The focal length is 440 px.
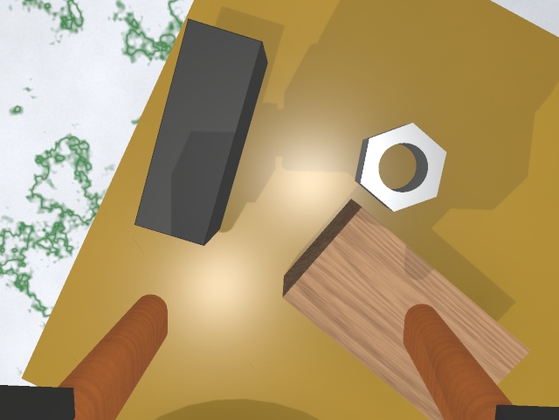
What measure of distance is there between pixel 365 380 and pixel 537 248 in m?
0.10

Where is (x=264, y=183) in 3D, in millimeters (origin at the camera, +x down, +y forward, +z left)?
(-12, 199, 7)

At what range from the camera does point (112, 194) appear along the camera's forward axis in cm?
20.2

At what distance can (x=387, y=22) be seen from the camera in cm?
18.9

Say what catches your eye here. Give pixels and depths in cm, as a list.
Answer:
- nut [422, 177]: 18.4 cm
- block [375, 298]: 17.3 cm

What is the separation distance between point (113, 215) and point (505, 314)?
0.19 m

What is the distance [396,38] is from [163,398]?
200mm

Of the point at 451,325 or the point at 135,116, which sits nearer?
the point at 451,325

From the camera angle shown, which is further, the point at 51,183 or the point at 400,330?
the point at 51,183

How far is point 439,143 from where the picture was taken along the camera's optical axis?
0.639ft

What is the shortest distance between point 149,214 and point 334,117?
0.09 metres

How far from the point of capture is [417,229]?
0.656 ft

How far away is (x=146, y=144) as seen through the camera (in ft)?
0.65

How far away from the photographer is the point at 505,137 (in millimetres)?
194

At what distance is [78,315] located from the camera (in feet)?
0.69

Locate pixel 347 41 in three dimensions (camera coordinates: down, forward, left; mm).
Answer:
(-73, 190, -30)

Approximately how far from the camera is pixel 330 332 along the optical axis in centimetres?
17.5
